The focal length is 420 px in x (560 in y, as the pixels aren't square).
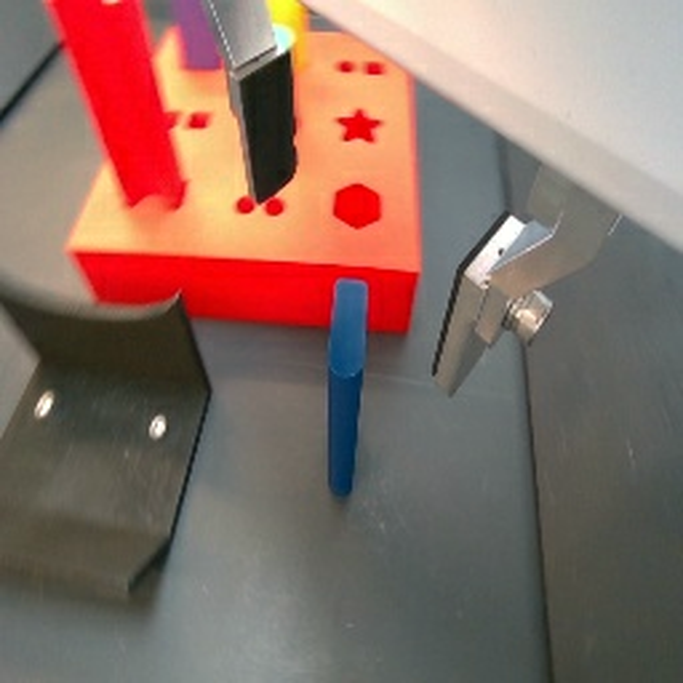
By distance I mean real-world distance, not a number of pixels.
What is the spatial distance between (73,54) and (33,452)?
0.175 m

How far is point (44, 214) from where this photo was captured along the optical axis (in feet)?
1.161

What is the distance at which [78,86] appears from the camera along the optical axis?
1.453ft

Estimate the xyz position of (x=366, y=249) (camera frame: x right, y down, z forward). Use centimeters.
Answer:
(2.1, -4.5, 26.9)

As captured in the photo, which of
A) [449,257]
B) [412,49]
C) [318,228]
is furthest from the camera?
[449,257]

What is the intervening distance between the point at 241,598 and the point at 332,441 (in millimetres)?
84

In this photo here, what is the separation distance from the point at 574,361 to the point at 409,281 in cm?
10.8

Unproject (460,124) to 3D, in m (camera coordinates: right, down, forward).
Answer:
(0.128, -0.164, 0.417)

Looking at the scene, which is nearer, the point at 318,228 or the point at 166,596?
the point at 166,596

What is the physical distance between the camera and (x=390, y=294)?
0.276m

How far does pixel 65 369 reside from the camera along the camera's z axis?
0.909 ft

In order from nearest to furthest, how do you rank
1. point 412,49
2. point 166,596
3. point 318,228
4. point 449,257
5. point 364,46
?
point 412,49 < point 166,596 < point 318,228 < point 449,257 < point 364,46

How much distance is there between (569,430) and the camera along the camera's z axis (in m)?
0.241

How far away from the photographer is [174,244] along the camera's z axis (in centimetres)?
26.9

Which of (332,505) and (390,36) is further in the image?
(332,505)

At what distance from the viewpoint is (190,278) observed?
27.9cm

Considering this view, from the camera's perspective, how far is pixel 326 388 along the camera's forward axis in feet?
0.923

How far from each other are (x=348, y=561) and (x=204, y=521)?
0.279 ft

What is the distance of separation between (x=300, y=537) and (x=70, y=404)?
16.2 cm

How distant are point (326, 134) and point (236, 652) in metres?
0.269

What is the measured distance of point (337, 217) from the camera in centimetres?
29.4

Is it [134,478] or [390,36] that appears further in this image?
[134,478]

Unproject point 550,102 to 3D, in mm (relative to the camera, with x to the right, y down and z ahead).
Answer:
(34, -28, 65)
